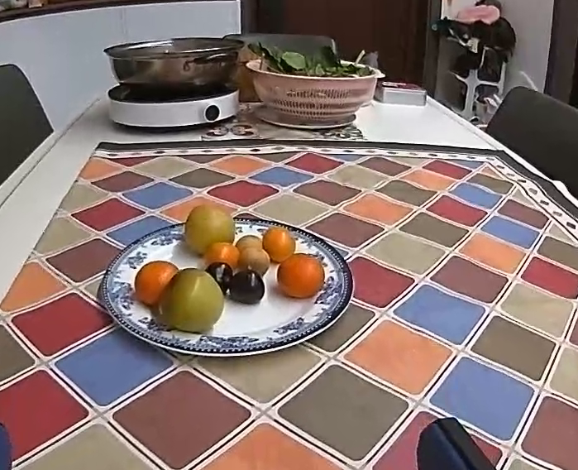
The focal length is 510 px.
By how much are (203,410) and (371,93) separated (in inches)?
28.09

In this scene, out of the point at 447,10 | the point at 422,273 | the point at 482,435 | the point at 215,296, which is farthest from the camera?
the point at 447,10

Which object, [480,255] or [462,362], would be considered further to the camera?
[480,255]

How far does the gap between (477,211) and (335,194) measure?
0.616 ft

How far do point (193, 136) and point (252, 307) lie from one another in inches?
20.14

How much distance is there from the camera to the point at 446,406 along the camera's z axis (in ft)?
1.069

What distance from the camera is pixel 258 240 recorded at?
0.474 meters

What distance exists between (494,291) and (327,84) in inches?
19.10

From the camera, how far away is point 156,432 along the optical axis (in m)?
0.291

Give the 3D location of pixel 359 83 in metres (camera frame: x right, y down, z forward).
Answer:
(0.124, -0.259, 0.841)

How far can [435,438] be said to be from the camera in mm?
102

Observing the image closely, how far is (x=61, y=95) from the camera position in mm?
1884

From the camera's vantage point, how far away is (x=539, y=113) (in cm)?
90.9

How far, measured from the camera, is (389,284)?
459mm

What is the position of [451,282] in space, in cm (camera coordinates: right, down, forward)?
(15.6, 4.3, 46.9)

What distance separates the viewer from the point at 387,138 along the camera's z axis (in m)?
0.886

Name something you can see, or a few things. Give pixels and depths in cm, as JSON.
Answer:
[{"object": "blue-rimmed white plate", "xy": [287, 334], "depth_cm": 36.8}, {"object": "white induction cooker", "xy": [173, 104], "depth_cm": 81.9}]

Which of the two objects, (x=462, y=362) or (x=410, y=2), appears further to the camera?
(x=410, y=2)
